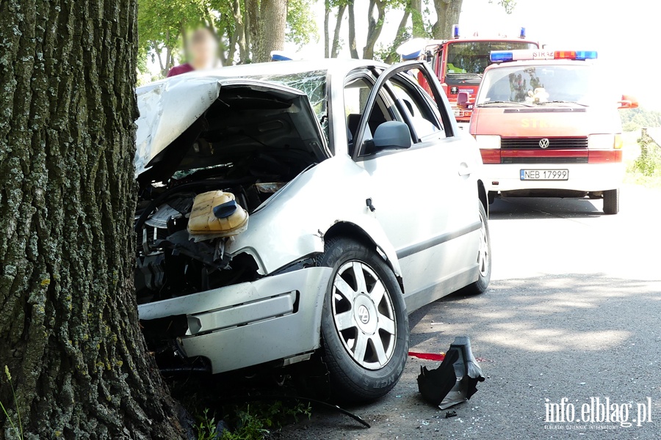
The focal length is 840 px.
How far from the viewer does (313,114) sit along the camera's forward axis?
167 inches

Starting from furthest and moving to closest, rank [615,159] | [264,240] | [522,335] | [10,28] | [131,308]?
[615,159] → [522,335] → [264,240] → [131,308] → [10,28]

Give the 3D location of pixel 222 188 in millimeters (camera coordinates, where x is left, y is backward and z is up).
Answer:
(560, -4352, 162)

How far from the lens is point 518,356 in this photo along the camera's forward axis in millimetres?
4777

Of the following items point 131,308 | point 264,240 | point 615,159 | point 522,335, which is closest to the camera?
point 131,308

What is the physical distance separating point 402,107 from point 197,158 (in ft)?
4.65

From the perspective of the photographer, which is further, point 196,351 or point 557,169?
point 557,169

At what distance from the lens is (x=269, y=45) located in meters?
12.8

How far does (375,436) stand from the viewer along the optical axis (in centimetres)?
365

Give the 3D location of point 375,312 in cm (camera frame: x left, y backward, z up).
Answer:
(-22, -410, -45)

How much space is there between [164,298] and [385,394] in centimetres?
115

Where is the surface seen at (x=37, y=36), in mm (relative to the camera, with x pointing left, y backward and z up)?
(918, -2623, 577)

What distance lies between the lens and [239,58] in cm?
3503

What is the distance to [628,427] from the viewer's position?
3654 millimetres

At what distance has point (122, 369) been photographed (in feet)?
9.77

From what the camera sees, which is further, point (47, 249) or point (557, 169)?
point (557, 169)

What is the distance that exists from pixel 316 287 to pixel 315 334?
205mm

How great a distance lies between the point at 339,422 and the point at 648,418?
4.53ft

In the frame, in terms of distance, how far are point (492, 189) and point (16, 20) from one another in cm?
884

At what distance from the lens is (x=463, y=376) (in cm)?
402

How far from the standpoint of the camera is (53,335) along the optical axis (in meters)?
2.72

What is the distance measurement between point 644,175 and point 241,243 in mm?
15184

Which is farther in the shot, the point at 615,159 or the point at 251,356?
the point at 615,159
